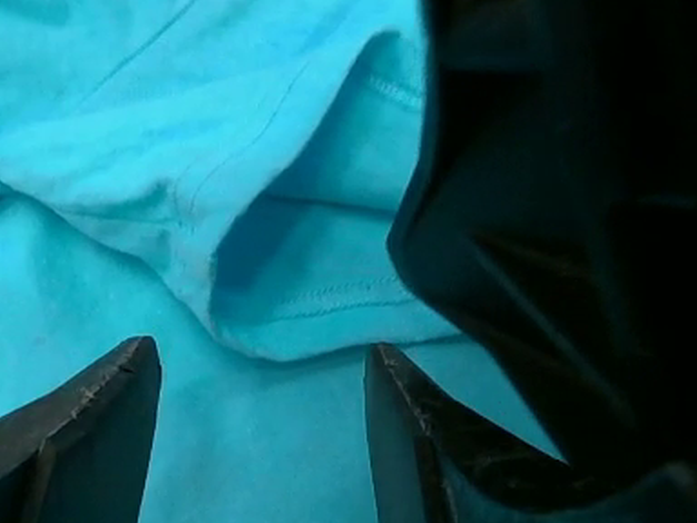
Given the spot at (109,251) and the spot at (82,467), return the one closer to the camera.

Closer: the spot at (82,467)

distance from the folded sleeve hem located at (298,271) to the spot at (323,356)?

Around 24 mm, point to point.

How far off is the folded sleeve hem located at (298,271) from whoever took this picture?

Around 195 mm.

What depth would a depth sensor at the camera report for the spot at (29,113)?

Estimated at 196 mm.

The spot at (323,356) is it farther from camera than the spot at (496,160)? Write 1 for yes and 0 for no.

1

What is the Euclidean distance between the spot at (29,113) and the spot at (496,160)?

Roughly 156 mm.

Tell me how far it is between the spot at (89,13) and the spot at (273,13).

Best guess: 54 mm.

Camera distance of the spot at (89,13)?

It's 204 mm away.

